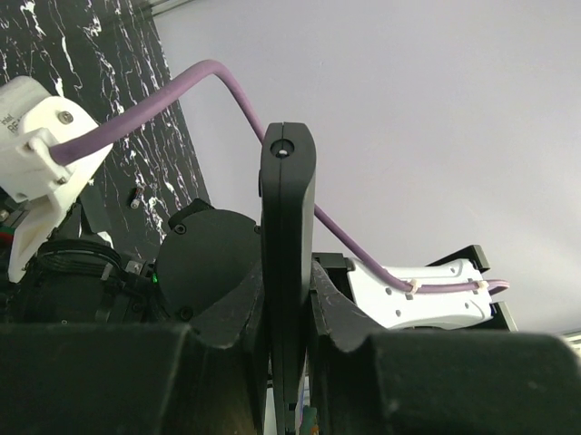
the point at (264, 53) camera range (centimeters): 83.3
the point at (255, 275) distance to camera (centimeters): 12.0
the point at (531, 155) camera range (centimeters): 78.1
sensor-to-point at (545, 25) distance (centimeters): 75.8
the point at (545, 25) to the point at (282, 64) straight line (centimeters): 57.6
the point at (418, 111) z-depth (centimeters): 80.3
